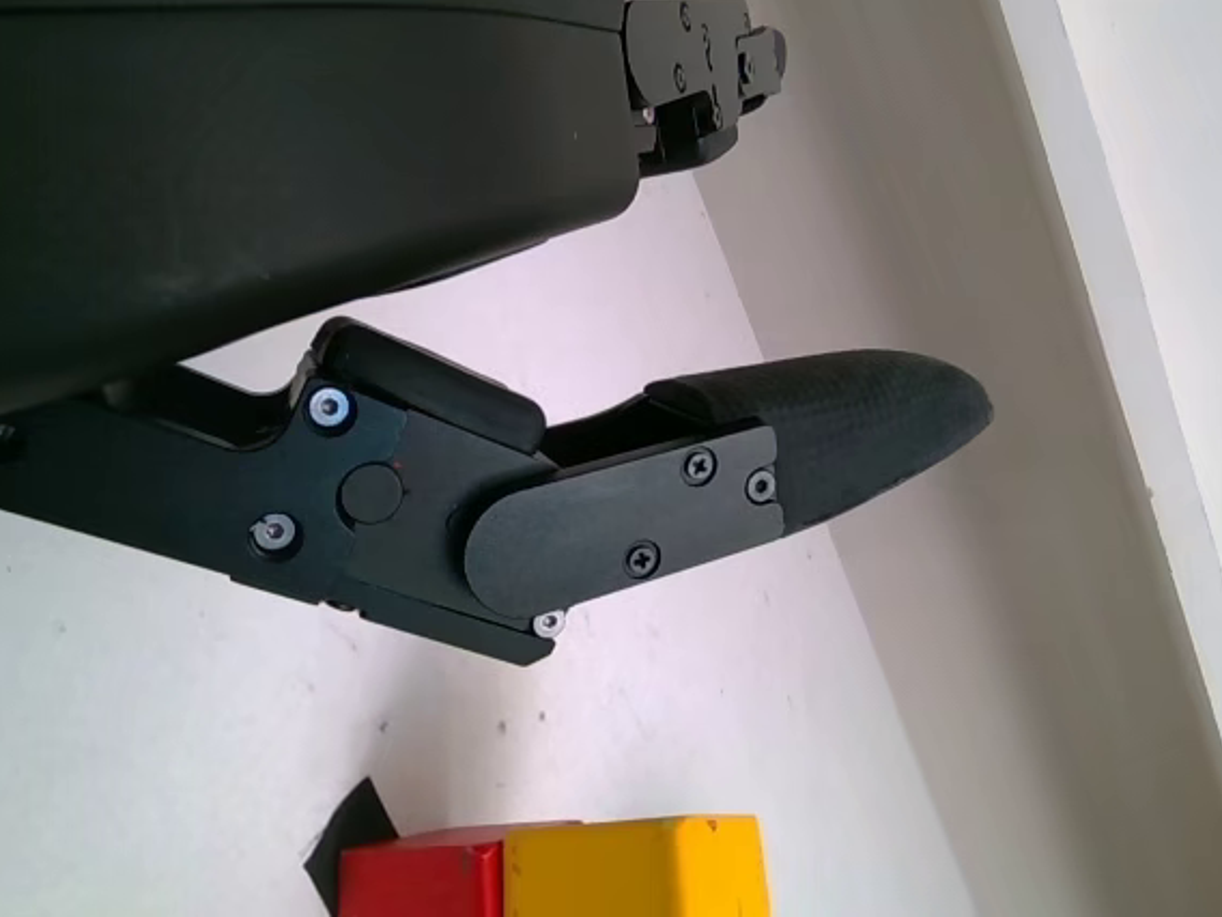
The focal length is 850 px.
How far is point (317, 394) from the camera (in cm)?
7.7
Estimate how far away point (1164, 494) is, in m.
0.477
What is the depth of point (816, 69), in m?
0.493
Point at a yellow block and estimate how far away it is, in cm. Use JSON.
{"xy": [678, 864], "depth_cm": 17.2}
